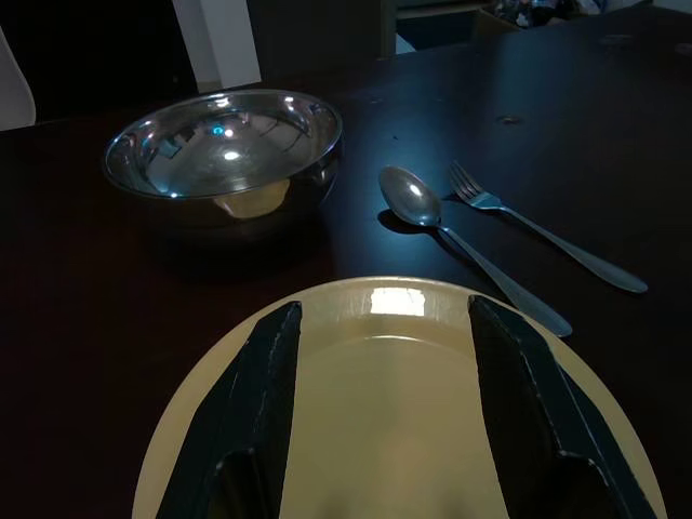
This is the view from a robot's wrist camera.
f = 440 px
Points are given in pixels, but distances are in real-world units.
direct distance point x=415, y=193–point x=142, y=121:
216 mm
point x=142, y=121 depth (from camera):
338 mm
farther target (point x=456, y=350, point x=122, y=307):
Point x=122, y=307
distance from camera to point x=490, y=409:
92 mm
